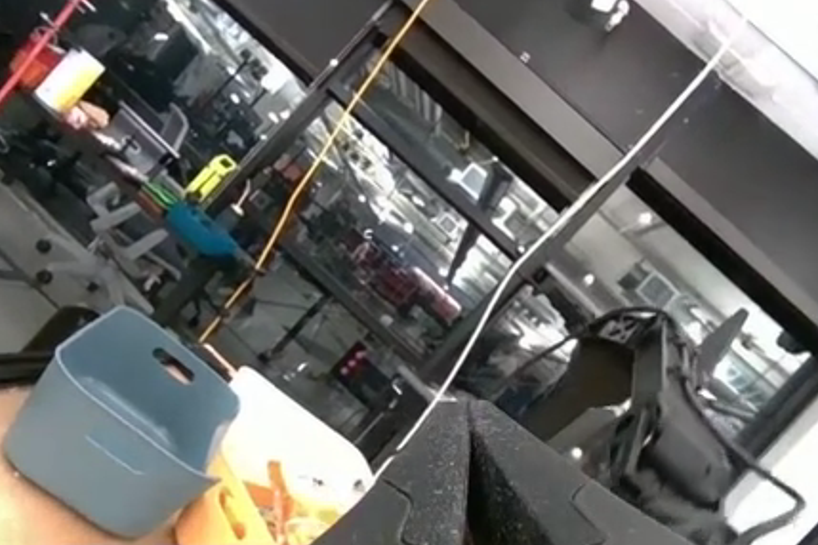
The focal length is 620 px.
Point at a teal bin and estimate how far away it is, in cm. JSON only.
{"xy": [119, 389], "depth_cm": 58.4}
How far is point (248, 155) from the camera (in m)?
3.365
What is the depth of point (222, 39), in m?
3.446
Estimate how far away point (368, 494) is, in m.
0.071
